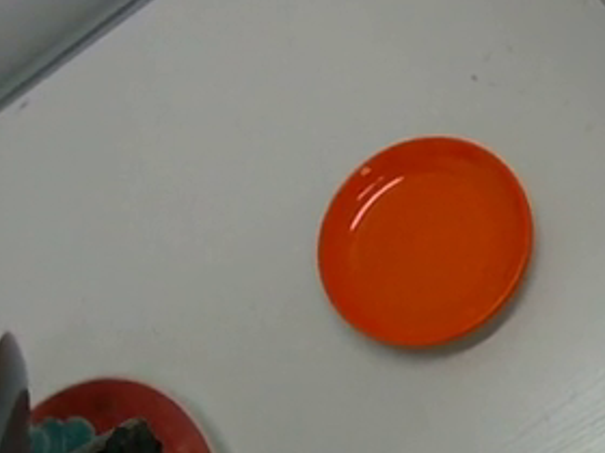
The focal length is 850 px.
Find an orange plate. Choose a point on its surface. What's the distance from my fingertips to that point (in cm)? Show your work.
Where the fingertips would meet: pixel (413, 437), depth: about 14.9 cm
Orange plate: pixel (426, 234), depth: about 59.1 cm
Ahead = object depth - fingertip depth = 59.1 - 14.9 = 44.2 cm
Right of the fingertips: about 0.3 cm
Down from the fingertips: about -7.1 cm
Total distance = sqrt(ahead^2 + right^2 + down^2) = sqrt(44.2^2 + 0.3^2 + (-7.1)^2) = 44.8 cm
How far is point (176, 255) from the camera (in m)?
0.66
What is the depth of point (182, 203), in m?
0.67
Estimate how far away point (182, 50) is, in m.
0.71
